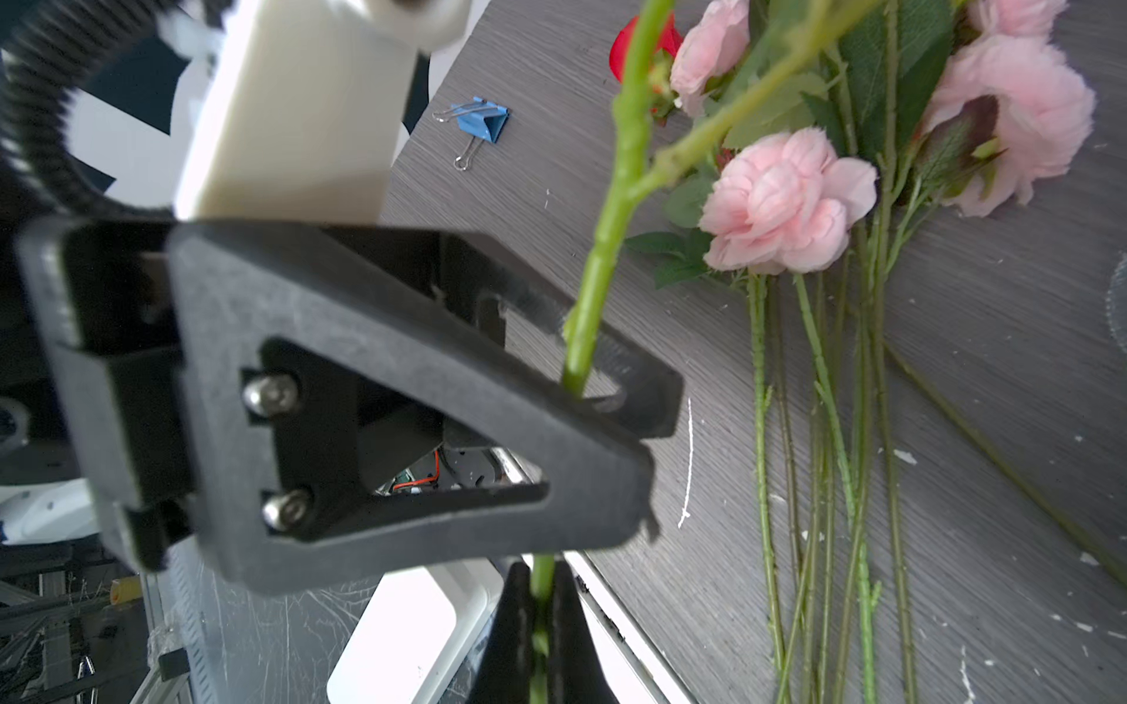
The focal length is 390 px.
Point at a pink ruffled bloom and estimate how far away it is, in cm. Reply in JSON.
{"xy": [784, 203], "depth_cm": 18.7}
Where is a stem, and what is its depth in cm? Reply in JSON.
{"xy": [776, 612], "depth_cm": 22.5}
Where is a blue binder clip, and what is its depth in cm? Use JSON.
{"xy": [479, 115], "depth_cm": 39.1}
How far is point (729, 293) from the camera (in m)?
0.266
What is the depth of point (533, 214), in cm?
35.7
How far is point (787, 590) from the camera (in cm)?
22.6
